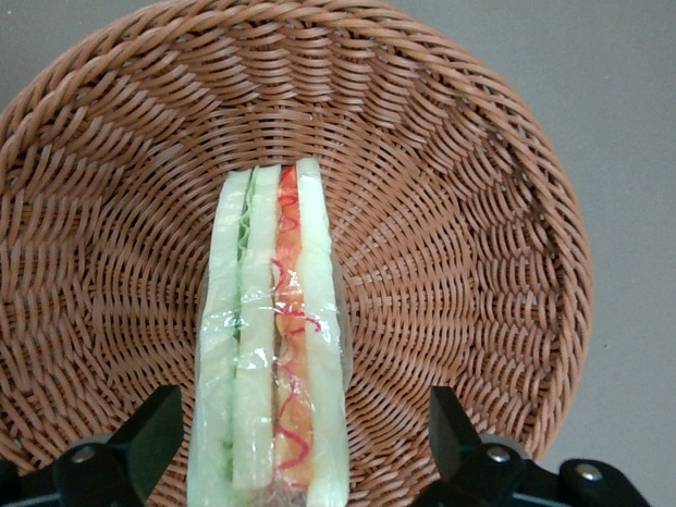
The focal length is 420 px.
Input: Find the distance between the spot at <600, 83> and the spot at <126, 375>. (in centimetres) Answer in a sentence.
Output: The real-world distance between the spot at <600, 83> and the spot at <126, 375> is approximately 32 centimetres.
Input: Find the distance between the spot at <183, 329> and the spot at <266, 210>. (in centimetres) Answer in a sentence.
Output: The real-world distance between the spot at <183, 329> and the spot at <266, 210> is approximately 10 centimetres.
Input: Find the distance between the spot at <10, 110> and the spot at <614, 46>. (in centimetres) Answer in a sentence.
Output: The real-world distance between the spot at <10, 110> and the spot at <614, 46> is approximately 30 centimetres.
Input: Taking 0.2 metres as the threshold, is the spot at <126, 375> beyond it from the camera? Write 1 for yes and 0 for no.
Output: 1
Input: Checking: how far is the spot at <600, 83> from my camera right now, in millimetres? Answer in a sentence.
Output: The estimated depth of the spot at <600, 83> from the camera is 243 millimetres.
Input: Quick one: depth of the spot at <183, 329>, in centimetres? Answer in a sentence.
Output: The spot at <183, 329> is at a depth of 23 centimetres.
